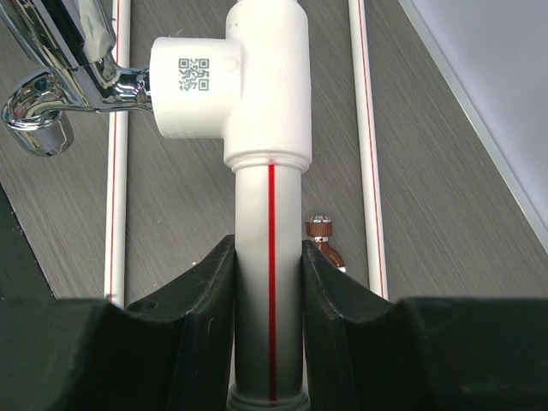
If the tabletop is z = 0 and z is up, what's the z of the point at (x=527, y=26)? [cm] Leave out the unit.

13.1

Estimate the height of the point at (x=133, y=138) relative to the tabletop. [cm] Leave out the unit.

0.0

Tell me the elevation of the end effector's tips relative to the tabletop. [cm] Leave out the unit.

35.9

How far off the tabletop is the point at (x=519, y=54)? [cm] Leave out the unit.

10.3

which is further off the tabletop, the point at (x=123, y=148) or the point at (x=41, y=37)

point at (x=41, y=37)

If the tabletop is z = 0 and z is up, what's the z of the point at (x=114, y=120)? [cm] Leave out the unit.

2.0

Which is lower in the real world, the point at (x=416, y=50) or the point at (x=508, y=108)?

point at (x=416, y=50)

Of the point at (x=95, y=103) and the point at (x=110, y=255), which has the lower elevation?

point at (x=110, y=255)

